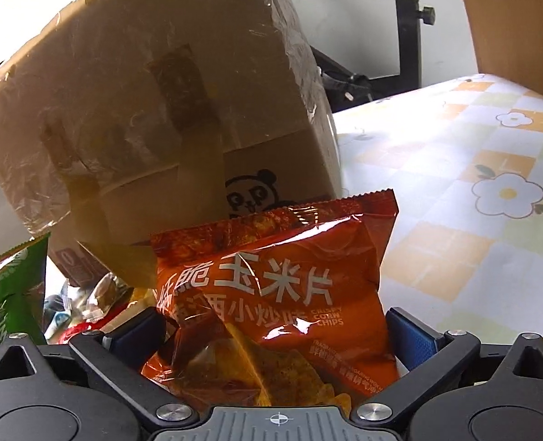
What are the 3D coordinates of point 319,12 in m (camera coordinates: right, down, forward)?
(0.188, -0.834, 1.171)

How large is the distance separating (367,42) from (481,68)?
783 mm

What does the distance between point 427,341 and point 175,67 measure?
181mm

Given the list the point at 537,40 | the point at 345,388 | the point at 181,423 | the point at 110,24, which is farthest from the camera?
the point at 537,40

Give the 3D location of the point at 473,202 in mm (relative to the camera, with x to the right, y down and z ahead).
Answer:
(140, -14, 207)

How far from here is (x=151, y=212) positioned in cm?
23.5

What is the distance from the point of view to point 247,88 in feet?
0.593

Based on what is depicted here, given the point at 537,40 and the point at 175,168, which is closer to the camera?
the point at 175,168

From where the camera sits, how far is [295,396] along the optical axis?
0.106 metres

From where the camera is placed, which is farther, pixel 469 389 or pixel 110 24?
pixel 110 24

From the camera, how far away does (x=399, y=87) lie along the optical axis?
90.6cm

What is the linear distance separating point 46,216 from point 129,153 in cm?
12.0

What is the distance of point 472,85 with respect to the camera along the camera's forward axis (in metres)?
0.394

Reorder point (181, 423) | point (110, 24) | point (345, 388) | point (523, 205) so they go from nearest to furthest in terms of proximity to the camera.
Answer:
point (181, 423), point (345, 388), point (110, 24), point (523, 205)

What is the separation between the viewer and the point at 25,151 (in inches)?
8.62

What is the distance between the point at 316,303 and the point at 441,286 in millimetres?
89

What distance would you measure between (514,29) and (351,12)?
0.855m

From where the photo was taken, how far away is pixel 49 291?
355 millimetres

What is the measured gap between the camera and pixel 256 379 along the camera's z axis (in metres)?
0.108

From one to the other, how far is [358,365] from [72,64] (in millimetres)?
230

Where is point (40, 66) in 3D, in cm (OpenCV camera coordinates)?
(-15.8, -10.8, 17.7)

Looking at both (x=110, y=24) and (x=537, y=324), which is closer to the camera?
(x=537, y=324)

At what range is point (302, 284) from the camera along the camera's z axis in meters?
0.120
